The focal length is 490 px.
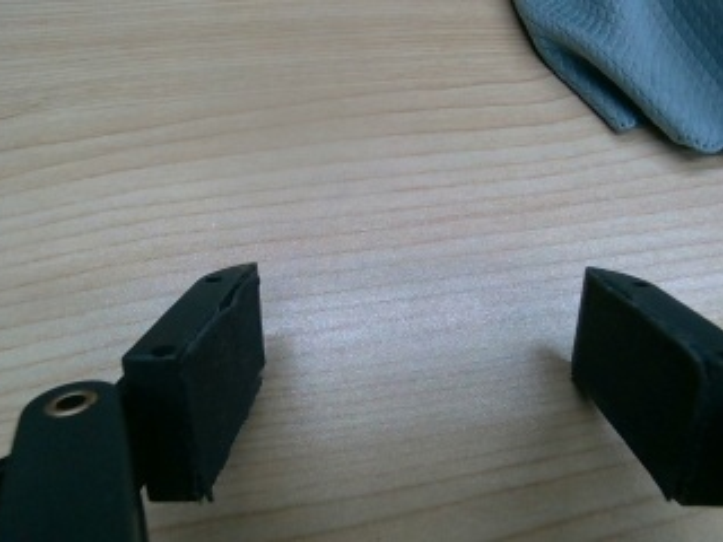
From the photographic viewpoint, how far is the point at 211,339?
2.74 inches

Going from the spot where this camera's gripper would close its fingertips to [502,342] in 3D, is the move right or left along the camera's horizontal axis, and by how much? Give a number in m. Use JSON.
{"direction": "right", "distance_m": 0.019}

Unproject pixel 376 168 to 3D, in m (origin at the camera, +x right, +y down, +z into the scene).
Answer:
(0.004, -0.028, 0.133)

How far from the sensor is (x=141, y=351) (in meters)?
0.063

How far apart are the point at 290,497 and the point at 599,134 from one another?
12.5 centimetres

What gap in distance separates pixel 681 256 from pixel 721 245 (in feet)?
0.039

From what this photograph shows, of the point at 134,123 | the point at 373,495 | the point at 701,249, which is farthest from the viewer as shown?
the point at 134,123

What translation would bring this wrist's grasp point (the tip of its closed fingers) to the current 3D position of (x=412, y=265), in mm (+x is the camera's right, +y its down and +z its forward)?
(0, -9, 5)

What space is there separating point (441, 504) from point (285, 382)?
0.039 meters

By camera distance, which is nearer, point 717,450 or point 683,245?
point 717,450

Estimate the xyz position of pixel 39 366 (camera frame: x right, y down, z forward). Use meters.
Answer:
(-0.069, 0.021, 0.106)

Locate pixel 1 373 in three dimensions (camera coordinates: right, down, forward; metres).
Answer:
(-0.077, 0.022, 0.106)

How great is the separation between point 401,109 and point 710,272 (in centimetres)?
9.2

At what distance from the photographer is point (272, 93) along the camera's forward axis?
0.148 m

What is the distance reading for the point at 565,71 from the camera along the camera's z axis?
0.149 m

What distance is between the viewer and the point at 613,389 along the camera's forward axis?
7.8 centimetres

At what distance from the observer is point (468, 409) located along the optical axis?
0.100 metres

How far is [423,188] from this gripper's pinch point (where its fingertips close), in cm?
3.4

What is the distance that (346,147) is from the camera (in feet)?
0.449

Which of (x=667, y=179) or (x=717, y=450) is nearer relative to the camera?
(x=717, y=450)

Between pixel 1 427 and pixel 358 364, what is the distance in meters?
0.073

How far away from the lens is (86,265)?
0.119 m

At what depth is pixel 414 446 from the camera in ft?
0.318

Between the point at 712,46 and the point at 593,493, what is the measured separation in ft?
0.423

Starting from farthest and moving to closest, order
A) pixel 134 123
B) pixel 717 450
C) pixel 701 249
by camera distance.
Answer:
pixel 134 123 → pixel 701 249 → pixel 717 450

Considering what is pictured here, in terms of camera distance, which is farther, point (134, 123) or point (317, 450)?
point (134, 123)

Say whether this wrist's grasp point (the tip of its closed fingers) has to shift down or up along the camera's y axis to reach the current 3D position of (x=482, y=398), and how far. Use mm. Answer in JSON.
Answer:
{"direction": "down", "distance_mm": 19}
